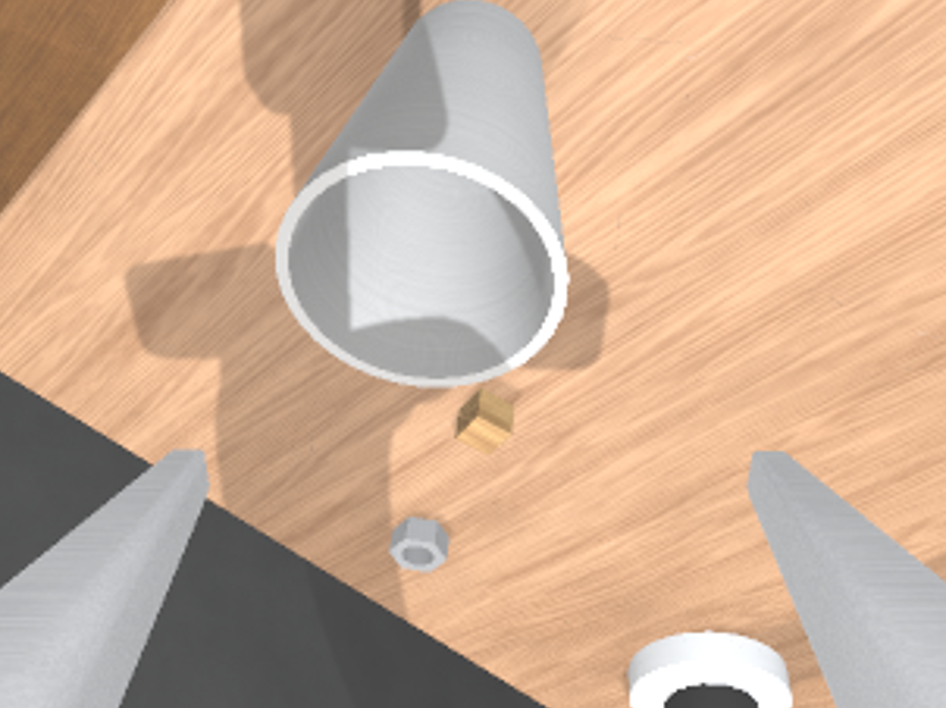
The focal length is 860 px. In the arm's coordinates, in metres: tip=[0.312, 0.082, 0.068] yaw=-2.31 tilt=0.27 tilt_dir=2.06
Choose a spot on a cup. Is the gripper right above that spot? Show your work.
Cup: at (430, 233)
Going straight down, the gripper lands at: (527, 59)
Error right in the image ≈ -0.025 m
Error up in the image ≈ -0.034 m
Image right, in the arm's axes = (cos(yaw), sin(yaw)) = (cos(-2.31), sin(-2.31)) = (-0.674, -0.739)
Image up, in the arm's axes = (-sin(yaw), cos(yaw)) = (0.739, -0.674)
Move = error right · image right + error up · image up = -0.025 · (-0.674, -0.739) + (-0.034) · (0.739, -0.674) = (-0.008, 0.041) m
Target = tip + move = (0.312, 0.082) + (-0.008, 0.041) = (0.304, 0.123) m
Length of the move = √((-0.008)² + 0.041²) = 0.042 m
Lined up (within 0.02 m)? 0.042 ≥ 0.02, so no
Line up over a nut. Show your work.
Nut: at (418, 552)
Going straight down, the gripper lands at: (527, 59)
Error right in the image ≈ -0.047 m
Error up in the image ≈ -0.272 m
Image right, in the arm's axes = (cos(yaw), sin(yaw)) = (cos(-2.31), sin(-2.31)) = (-0.674, -0.739)
Image up, in the arm's axes = (-sin(yaw), cos(yaw)) = (0.739, -0.674)
Move = error right · image right + error up · image up = -0.047 · (-0.674, -0.739) + (-0.272) · (0.739, -0.674) = (-0.169, 0.218) m
Target = tip + move = (0.312, 0.082) + (-0.169, 0.218) = (0.143, 0.300) m
Length of the move = √((-0.169)² + 0.218²) = 0.276 m
Already lined up (within 0.02 m)? 0.276 ≥ 0.02, so no
